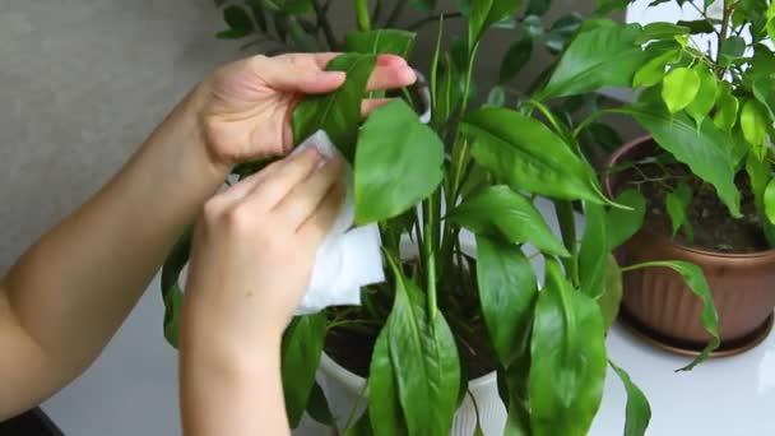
Going straight from the white cloth at pixel (342, 249) to the pot rim at pixel (361, 381) covers 18.8 cm.
Between the spot at (739, 240) and the green leaf at pixel (528, 156), the distance is 43.9 cm.
The estimated depth of the green leaf at pixel (528, 156) from the camera is 112.9 cm.
